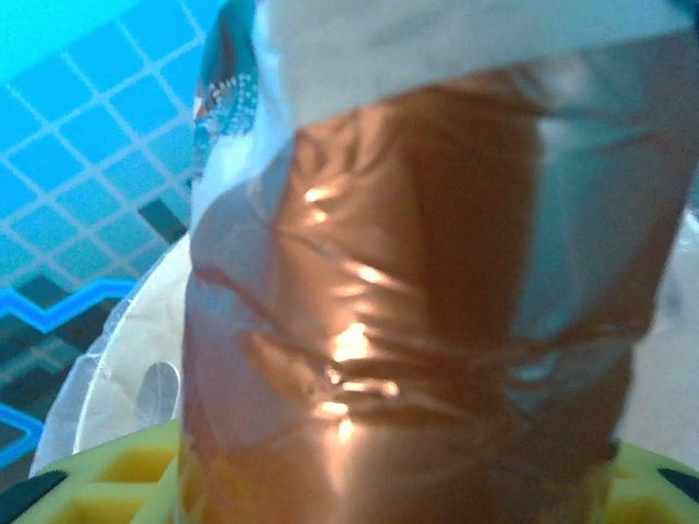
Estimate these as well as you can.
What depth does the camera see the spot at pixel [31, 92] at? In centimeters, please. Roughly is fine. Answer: about 25 cm
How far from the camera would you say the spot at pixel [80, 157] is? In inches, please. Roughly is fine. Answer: about 11 in
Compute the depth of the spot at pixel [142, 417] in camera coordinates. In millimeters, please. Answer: about 216 mm
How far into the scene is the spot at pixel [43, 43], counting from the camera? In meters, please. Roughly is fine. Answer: about 0.24 m
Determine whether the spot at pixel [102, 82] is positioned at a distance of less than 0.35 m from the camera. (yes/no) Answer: yes
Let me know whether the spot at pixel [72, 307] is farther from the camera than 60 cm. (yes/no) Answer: no
